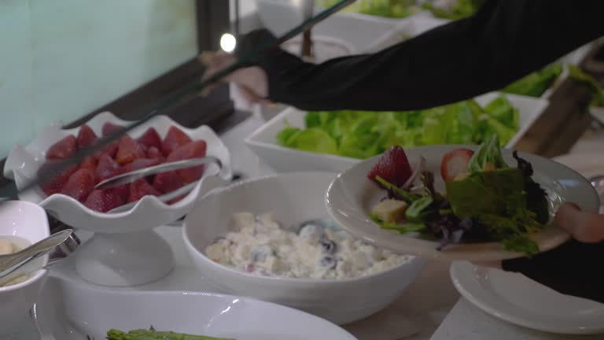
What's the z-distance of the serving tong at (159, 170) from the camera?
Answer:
Depth: 127 cm.
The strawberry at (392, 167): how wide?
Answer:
Best guess: 3 cm.
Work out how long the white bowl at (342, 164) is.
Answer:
About 40 cm.
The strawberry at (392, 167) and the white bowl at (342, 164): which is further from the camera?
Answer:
That's the white bowl.
